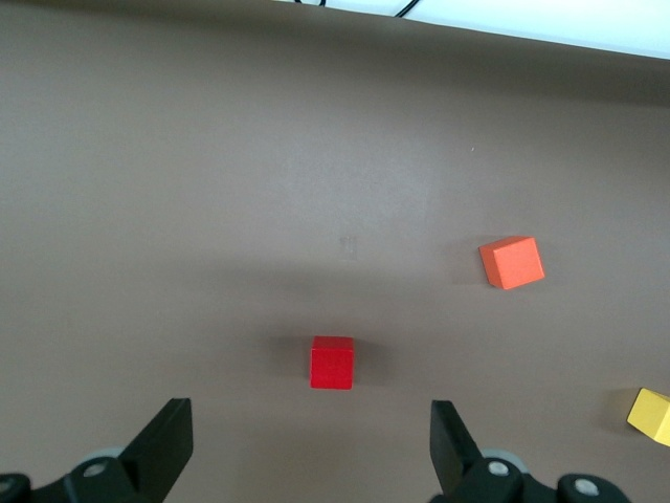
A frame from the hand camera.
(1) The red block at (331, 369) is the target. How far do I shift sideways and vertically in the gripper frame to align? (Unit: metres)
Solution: right 0.002; down 0.095
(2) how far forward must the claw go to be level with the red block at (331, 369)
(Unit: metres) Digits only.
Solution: 0.297
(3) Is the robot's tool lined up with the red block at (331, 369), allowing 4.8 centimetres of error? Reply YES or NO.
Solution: NO.
